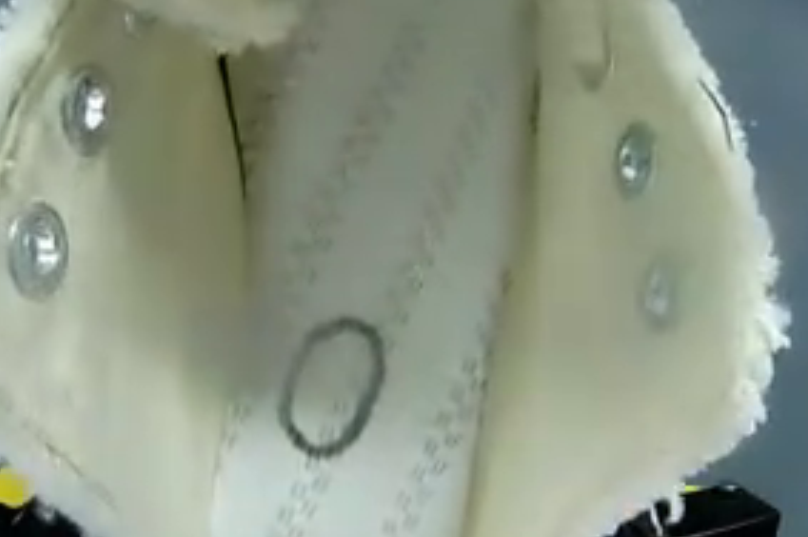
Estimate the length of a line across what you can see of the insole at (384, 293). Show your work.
Real size ≈ 6.0 cm
Edge pixels: (255, 285), (500, 301)
Size in the image = √((500 - 255)² + (301 - 285)²) = 246 px
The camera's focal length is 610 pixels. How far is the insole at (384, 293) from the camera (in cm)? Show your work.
Distance from the camera = focal length · real size / size in the image = 610 · 6.0 / 246 = 14.9 cm
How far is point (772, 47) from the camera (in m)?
0.163
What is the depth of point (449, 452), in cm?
13.8
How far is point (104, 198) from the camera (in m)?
0.076
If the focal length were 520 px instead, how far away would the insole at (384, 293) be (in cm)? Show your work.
Distance from the camera = focal length · real size / size in the image = 520 · 6.0 / 246 = 12.7 cm
